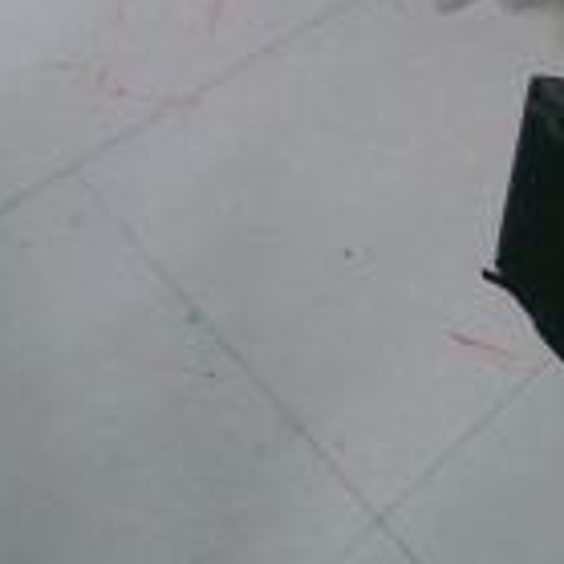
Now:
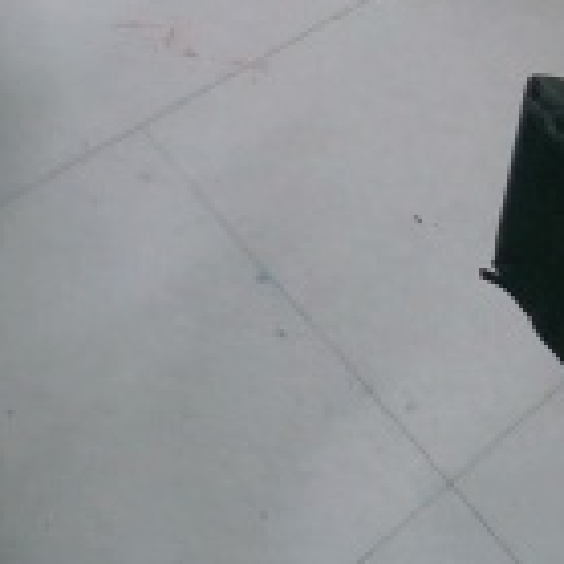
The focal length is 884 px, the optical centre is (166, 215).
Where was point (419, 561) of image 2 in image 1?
out of view
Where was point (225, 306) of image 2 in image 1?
[155, 349]
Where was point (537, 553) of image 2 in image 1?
out of view
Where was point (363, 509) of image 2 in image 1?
[293, 550]
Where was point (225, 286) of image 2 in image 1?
[155, 328]
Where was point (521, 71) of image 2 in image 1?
[451, 98]
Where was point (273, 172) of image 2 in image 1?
[204, 210]
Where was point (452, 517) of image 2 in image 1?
[382, 554]
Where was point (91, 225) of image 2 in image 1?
[21, 271]
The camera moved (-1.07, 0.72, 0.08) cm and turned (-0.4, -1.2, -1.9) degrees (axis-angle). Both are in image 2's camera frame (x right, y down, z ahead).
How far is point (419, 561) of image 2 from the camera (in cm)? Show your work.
In image 1: out of view, so can't triangulate
Estimated depth ≈ 14.8 cm
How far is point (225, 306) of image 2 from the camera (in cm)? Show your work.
In image 1: (155, 349)
Lens distortion: small
Without the rotation = (155, 349) rotated by (0.4, 1.2, 1.9) degrees = (169, 343)
Disparity in x = 169 − 225 = -56 px
Pixels from centre = 169 − 166 = 3 px
Depth = (focal length × move right − pixels from centre × move ahead) ÷ disparity = (884 × (-1.07) − 3 × 0.08) ÷ (-56) = (-945.88 − 0.24) ÷ (-56) = -946.12 ÷ (-56) = 16.9 cm
